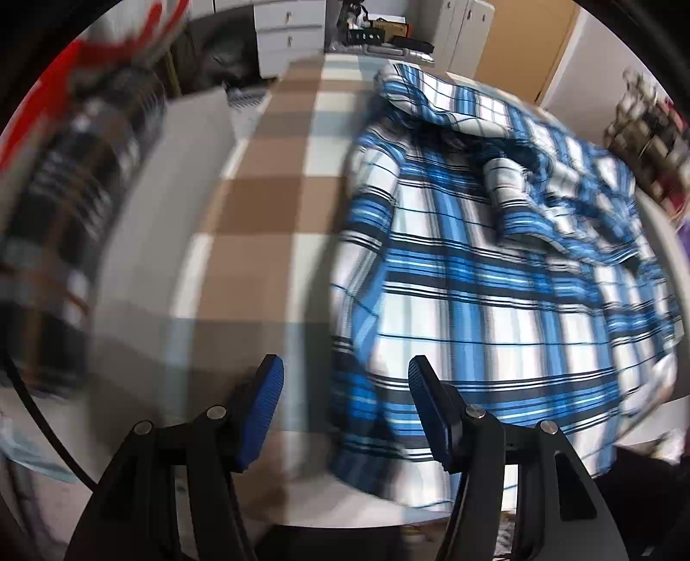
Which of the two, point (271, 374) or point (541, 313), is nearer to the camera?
point (271, 374)

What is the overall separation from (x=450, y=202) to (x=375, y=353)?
0.124 m

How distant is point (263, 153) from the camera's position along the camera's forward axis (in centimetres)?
19.9

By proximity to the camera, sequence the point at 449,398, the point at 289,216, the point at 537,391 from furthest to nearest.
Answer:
1. the point at 289,216
2. the point at 537,391
3. the point at 449,398

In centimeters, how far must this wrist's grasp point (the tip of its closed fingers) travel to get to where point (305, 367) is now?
2.0

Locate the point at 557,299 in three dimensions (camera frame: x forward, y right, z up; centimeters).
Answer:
(14.6, 15.3, -0.2)

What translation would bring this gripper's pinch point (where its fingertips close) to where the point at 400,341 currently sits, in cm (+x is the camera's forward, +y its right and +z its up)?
(0.5, 3.0, 1.1)

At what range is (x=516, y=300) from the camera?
5.79 inches

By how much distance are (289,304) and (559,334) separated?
0.179 meters

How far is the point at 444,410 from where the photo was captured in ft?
0.246

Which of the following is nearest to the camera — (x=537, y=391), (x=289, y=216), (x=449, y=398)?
(x=449, y=398)

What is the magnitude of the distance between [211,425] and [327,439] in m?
0.069

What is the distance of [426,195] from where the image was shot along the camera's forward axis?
0.176 meters

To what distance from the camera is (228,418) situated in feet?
0.231

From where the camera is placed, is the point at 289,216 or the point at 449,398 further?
the point at 289,216

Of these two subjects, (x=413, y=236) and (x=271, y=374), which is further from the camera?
(x=413, y=236)

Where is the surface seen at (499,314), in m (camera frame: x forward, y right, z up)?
(0.143, 0.095, -0.011)

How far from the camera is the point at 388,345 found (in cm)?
13.4

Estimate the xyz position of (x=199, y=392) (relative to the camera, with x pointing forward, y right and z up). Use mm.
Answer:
(122, -78, -52)

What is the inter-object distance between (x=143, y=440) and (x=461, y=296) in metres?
0.165

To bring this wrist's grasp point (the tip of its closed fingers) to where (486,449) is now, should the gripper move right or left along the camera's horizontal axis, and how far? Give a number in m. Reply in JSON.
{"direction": "right", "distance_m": 0.038}

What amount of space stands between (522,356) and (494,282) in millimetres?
51

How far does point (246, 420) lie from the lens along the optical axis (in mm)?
71

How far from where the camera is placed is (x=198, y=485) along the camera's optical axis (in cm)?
4.4

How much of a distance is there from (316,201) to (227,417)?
15.1 centimetres

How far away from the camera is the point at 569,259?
0.154 meters

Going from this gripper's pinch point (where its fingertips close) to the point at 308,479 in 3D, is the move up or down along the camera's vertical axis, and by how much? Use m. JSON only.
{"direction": "down", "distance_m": 0.056}
